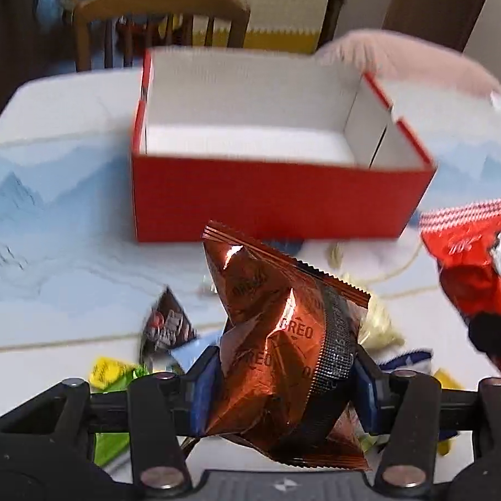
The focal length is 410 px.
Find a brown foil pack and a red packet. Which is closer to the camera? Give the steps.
Brown foil pack: pixel (289, 341), depth ≈ 12.9 cm
Red packet: pixel (495, 266), depth ≈ 18.4 cm
Compare the depths: 12.9 < 18.4
Answer: brown foil pack
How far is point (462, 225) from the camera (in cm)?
20.1
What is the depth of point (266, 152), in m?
0.51
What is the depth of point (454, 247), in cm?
19.0
